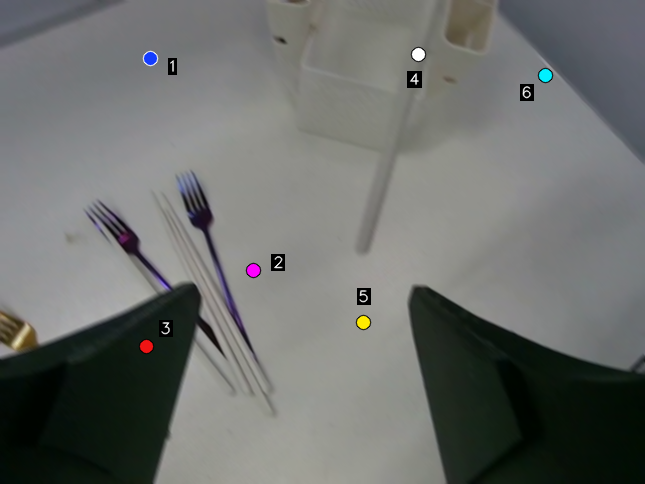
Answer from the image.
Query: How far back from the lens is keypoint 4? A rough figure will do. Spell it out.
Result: Forty-nine centimetres
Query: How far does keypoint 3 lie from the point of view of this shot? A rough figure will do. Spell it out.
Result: Eleven centimetres
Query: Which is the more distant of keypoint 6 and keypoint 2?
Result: Keypoint 6
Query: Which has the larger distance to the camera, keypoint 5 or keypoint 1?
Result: Keypoint 1
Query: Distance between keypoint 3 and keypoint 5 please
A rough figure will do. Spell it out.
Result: Thirty-one centimetres
